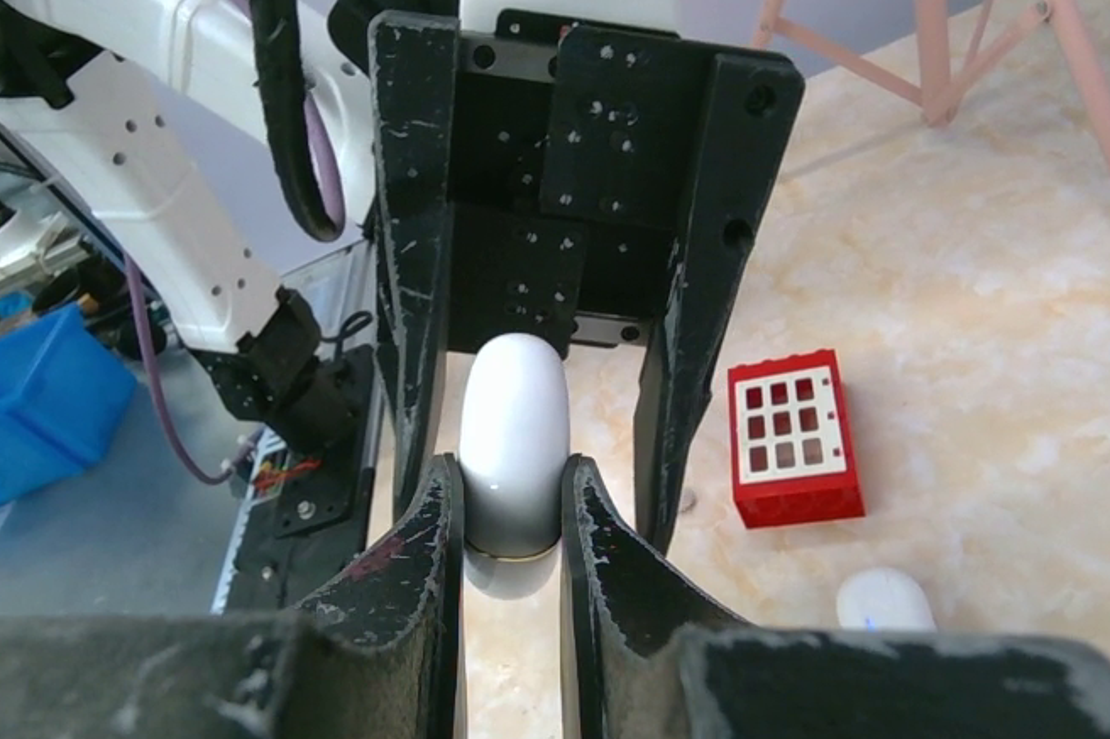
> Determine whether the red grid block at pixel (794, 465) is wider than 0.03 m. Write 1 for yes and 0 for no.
1
